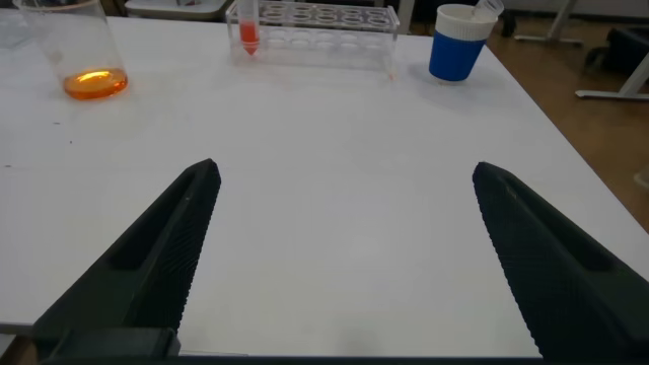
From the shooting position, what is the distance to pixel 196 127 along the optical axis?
1.244 ft

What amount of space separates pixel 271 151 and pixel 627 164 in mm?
1953

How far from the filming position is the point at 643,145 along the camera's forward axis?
1693 mm

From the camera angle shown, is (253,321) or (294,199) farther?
(294,199)

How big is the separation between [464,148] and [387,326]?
0.233 m

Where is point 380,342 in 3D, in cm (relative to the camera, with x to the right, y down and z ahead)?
(3.9, 10.4, 21.8)

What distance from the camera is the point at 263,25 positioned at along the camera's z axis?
481 mm

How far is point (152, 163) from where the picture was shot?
0.331 metres

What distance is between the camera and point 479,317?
0.232m

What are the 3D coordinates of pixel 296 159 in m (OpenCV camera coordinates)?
(-0.027, -0.027, 0.346)

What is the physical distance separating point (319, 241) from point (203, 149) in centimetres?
17.0

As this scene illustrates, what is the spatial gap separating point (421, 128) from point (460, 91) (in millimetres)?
125

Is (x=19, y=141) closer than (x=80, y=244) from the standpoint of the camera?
No

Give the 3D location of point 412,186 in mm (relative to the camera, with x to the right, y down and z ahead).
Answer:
(89, 0, 324)

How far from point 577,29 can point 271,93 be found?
3.747 metres

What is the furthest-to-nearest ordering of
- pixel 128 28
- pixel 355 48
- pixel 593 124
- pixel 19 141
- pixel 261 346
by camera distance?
pixel 593 124 → pixel 128 28 → pixel 355 48 → pixel 19 141 → pixel 261 346

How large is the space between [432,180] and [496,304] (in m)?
0.131

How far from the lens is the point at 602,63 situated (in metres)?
2.384

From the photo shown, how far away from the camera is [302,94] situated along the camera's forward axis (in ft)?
1.457

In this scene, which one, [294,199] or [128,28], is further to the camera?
[128,28]

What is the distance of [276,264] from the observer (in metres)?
0.255

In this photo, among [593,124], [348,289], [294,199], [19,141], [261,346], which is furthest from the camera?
[593,124]

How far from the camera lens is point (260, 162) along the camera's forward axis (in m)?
0.340
